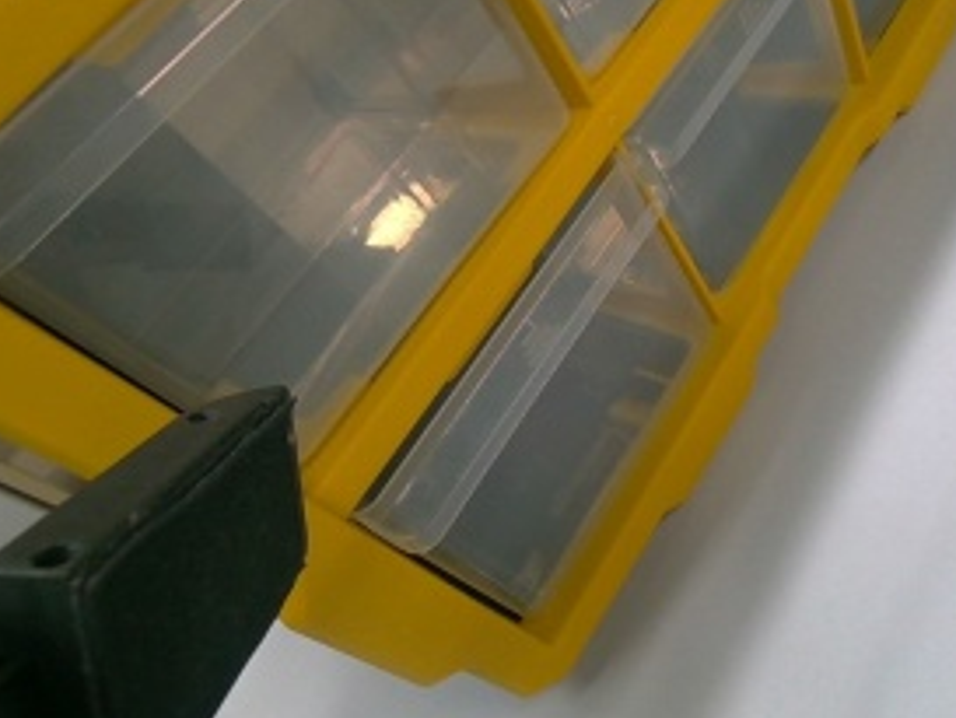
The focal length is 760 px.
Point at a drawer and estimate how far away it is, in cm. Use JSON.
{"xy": [530, 471], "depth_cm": 21.4}
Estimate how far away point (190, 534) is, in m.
0.07
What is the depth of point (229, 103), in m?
0.14
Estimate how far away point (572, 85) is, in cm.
19.4
